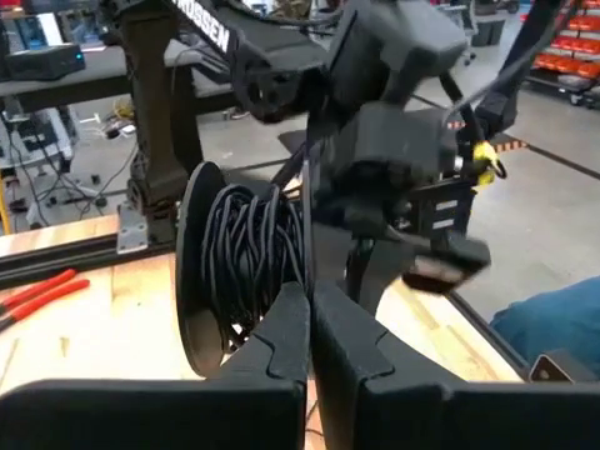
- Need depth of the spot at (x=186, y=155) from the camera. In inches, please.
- 42.0 in.
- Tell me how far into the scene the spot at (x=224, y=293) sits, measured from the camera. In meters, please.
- 0.125 m.
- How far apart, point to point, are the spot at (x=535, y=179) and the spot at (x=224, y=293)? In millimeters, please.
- 2769 mm.
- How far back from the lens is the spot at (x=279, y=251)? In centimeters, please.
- 12.4 cm.
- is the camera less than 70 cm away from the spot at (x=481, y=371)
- Yes.
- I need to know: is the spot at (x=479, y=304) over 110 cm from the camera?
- Yes.
